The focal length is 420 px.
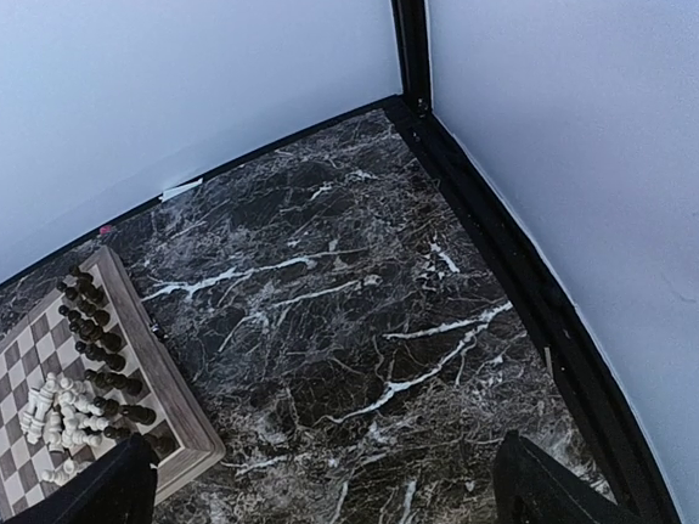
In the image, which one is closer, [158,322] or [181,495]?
[181,495]

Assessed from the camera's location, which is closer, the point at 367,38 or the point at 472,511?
the point at 472,511

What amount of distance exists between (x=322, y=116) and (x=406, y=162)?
0.482 ft

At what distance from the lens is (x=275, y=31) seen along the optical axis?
0.406 metres

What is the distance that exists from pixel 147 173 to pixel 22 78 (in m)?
0.207

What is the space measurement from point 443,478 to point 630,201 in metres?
0.248

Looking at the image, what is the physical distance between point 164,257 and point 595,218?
17.16 inches

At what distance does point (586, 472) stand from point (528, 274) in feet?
0.607

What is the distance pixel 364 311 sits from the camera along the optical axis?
37.4 cm

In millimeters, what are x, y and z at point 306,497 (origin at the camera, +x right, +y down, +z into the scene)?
(-32, 191, 300)

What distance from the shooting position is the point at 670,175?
0.203m

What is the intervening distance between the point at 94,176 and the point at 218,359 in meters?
0.294

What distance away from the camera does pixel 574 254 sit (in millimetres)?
334

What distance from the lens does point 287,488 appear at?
0.306 metres

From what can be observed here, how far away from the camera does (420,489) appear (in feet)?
0.955

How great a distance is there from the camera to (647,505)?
242 mm

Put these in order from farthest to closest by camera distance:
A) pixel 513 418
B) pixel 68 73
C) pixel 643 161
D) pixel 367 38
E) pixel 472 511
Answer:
pixel 367 38 > pixel 68 73 > pixel 513 418 > pixel 472 511 > pixel 643 161

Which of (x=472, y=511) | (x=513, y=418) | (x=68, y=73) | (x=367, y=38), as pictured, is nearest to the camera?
(x=472, y=511)

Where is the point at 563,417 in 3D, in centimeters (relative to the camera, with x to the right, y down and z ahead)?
(17.7, 12.7, 29.6)

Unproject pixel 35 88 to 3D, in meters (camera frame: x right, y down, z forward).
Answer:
(-0.334, -0.188, 0.331)

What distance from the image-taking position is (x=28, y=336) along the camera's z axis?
393 millimetres

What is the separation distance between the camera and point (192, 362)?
0.375m

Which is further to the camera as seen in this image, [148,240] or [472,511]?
[148,240]
